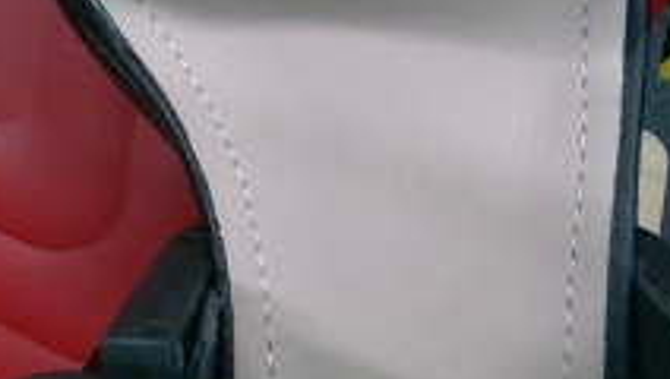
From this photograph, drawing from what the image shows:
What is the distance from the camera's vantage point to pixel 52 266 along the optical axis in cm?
14.4

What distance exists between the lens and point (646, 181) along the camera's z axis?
0.54 m

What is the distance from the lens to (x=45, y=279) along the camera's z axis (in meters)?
0.14

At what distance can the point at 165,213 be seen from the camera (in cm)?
14.4

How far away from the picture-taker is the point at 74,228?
14.4 cm

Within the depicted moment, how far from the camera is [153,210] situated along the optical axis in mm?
144

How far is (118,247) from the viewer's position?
0.14m
